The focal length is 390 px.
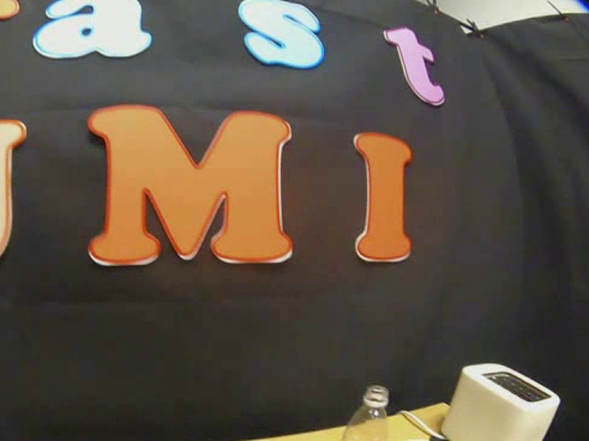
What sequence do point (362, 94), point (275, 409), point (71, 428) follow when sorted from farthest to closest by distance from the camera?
point (362, 94) → point (275, 409) → point (71, 428)

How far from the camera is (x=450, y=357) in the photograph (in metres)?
0.798

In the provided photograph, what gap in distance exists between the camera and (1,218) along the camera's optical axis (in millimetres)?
453

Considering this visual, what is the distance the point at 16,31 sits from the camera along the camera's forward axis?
1.605 feet

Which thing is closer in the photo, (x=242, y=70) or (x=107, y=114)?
(x=107, y=114)

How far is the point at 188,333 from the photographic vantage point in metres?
0.566

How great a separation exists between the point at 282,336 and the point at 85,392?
1.159 ft

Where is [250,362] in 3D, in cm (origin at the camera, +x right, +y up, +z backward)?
(-6.5, -26.9, -60.6)

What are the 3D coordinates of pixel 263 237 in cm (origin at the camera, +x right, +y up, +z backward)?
(-5.1, -3.2, -62.1)

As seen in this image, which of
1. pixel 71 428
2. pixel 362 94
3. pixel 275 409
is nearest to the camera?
pixel 71 428

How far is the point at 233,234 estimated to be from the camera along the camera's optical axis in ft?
1.970

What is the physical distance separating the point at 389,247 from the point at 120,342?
0.521 m

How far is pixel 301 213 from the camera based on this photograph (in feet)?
2.149

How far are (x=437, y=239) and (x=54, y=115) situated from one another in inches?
29.65

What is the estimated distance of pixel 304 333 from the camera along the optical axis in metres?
0.647

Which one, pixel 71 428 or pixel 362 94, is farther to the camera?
pixel 362 94

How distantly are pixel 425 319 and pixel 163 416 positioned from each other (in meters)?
0.565

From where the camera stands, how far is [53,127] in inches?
19.71

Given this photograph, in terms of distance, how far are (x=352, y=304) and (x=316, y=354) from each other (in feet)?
0.391

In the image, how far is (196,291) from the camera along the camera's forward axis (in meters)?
0.574

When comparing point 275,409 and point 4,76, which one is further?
point 275,409

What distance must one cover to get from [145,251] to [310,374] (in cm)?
38.6

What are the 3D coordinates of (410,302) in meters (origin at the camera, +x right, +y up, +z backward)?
(0.246, -0.168, -0.746)
